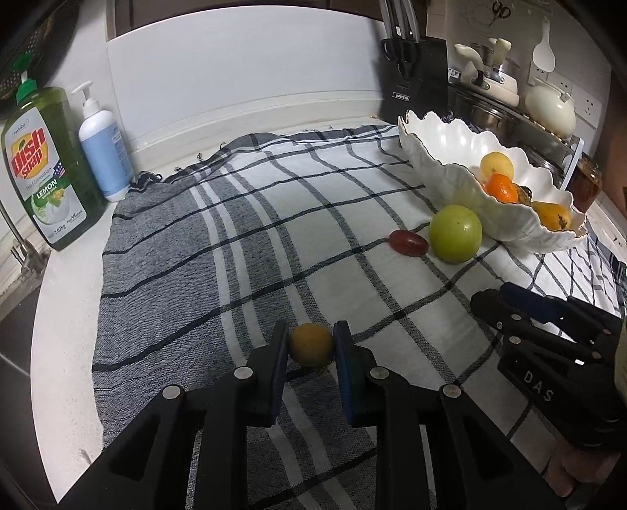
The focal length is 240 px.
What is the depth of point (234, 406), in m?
0.062
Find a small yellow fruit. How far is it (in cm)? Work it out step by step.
Position in the image: (310, 340)
Edge pixels: (311, 323), (311, 367)
Size in pixels = 367 − 323 = 44 px
Real size ≈ 2.1 cm
Depth = focal length × real size ÷ size in pixels = 240 × 2.1 ÷ 44 = 11.5 cm
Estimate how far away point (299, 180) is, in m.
0.260
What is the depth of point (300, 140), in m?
0.333
